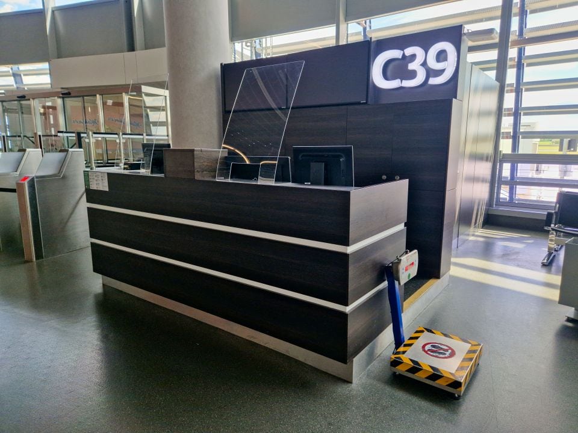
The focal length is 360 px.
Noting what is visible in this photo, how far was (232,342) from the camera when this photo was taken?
8.27 feet

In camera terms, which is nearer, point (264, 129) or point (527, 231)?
point (264, 129)

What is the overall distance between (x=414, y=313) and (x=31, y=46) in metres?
12.2

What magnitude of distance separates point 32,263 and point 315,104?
153 inches

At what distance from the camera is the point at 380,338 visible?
2412mm

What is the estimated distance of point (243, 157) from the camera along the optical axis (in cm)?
289

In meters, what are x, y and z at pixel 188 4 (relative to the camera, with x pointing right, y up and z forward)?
(-1.13, 2.38, 4.00)

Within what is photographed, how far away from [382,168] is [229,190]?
1.81 meters

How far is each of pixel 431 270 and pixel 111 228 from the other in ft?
10.1

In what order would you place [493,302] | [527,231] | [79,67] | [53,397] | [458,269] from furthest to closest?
[79,67] > [527,231] > [458,269] > [493,302] > [53,397]

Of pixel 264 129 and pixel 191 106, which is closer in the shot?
pixel 264 129

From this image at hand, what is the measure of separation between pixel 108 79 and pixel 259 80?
721 centimetres

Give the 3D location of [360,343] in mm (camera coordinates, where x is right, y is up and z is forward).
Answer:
(439, -776, 2174)

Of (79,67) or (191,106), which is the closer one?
(191,106)

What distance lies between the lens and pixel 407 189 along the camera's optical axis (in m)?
2.65

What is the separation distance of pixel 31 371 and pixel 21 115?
959 cm

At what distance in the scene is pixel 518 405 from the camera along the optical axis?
6.20ft

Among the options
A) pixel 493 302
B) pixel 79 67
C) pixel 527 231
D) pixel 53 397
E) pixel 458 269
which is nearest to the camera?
pixel 53 397

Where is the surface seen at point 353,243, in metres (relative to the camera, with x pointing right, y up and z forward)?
(0.36, -0.15, 1.98)

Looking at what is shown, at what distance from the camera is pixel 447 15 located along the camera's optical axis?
20.6ft

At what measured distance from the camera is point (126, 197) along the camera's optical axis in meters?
3.15

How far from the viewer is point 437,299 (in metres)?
3.27

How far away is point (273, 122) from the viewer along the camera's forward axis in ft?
11.5
